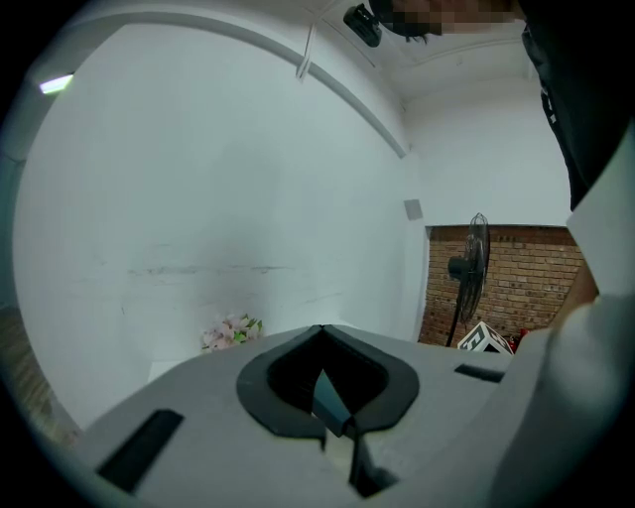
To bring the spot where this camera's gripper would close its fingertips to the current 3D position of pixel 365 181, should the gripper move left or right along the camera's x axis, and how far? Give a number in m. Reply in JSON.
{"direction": "right", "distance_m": 0.286}

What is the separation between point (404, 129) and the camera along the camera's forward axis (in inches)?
49.90

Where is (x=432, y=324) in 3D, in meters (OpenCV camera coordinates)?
(1.236, 0.785, 1.312)

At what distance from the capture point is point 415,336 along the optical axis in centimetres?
132.9

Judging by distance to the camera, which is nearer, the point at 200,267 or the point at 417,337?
the point at 200,267

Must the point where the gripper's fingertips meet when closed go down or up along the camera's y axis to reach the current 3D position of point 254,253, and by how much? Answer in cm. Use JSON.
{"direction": "up", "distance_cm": 5.2}

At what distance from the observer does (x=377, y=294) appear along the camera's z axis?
102.8cm

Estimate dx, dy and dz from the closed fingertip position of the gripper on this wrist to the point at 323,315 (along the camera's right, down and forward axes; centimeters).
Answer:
(1.7, 24.8, 58.6)

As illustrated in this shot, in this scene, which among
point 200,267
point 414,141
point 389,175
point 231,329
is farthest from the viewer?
point 414,141

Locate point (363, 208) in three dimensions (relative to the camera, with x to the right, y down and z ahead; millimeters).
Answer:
(269, -267, 859)

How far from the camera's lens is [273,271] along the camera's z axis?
52.3 centimetres

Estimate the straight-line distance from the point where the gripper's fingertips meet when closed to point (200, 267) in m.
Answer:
0.439

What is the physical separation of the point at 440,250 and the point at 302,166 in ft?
5.146

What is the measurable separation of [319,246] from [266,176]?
0.357 meters

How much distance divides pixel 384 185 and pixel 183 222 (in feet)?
3.971

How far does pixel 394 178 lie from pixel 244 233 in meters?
1.295

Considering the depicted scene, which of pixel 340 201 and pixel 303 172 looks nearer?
pixel 303 172

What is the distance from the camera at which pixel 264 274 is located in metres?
0.503

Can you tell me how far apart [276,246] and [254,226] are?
0.104 meters

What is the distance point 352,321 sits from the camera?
853 mm

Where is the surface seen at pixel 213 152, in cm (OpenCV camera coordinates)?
(-32.8, -31.6, 35.7)

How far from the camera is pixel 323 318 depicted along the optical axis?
0.696 metres

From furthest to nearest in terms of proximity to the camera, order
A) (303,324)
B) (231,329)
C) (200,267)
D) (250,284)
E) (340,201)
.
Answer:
1. (340,201)
2. (303,324)
3. (250,284)
4. (200,267)
5. (231,329)

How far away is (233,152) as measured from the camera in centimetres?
39.7

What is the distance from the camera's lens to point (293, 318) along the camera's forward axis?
583 mm

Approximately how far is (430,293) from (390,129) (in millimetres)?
1645

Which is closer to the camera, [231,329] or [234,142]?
[231,329]
